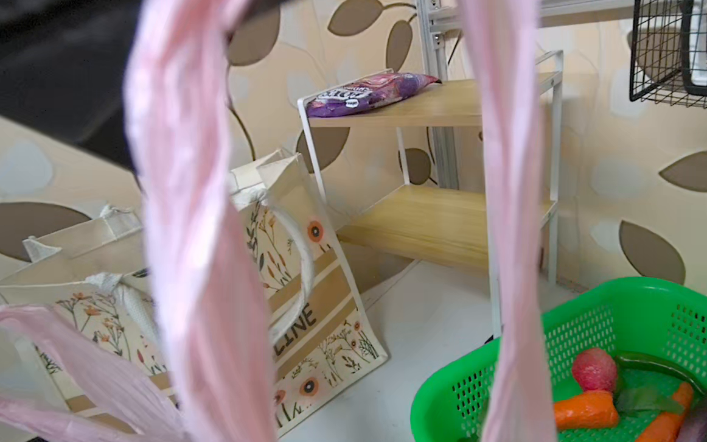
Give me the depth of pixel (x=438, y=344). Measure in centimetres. 61.7 cm.
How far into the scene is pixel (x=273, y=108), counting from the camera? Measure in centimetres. 70.9 cm.
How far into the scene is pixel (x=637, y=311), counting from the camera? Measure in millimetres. 480 mm.
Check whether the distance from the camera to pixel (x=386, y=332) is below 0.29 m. No.
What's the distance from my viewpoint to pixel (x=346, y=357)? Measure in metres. 0.595 m.
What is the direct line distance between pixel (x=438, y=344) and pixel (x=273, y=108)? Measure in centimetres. 45.0 cm.
